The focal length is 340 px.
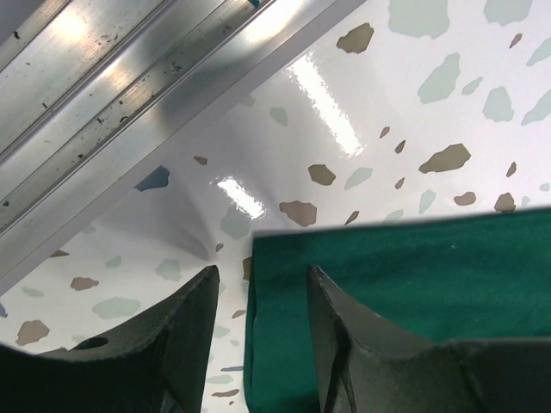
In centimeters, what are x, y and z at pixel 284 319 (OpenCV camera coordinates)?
(0.2, 6.0, 18.3)

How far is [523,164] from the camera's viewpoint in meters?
0.162

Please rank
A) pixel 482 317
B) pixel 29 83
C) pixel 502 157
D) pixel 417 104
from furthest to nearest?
pixel 482 317 → pixel 502 157 → pixel 417 104 → pixel 29 83

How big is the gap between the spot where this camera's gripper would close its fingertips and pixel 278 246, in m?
0.012

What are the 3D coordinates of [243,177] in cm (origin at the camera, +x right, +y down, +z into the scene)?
(-1.5, -1.2, 13.0)

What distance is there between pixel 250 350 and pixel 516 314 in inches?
7.47

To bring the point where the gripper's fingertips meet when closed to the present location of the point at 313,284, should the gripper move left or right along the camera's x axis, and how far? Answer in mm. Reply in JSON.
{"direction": "right", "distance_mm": 20}

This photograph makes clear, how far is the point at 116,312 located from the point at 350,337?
0.435 ft

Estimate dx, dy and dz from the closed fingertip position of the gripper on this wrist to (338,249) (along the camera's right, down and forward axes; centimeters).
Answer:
(3.6, -0.5, 1.5)

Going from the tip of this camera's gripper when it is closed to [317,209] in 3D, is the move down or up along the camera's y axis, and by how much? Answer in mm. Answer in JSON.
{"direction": "up", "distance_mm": 24}

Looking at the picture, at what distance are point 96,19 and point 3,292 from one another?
0.116 m

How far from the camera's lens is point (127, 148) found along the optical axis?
0.416 feet

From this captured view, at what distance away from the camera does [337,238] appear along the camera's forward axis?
161 millimetres

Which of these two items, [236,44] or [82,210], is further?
[82,210]

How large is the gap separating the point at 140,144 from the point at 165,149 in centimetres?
1.1

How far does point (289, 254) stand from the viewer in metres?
0.158

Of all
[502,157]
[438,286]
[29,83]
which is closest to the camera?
[29,83]

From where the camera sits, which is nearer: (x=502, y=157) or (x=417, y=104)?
(x=417, y=104)

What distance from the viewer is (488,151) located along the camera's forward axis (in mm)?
151

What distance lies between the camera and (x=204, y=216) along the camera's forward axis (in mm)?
137

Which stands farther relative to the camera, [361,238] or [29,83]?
[361,238]

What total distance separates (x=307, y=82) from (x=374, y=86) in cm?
2.5

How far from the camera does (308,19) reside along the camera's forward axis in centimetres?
11.1

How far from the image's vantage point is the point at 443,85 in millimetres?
126

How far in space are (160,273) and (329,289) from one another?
8.2 centimetres

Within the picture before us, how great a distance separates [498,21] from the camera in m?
0.115

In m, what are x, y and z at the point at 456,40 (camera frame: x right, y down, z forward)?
(0.062, -0.059, 0.116)
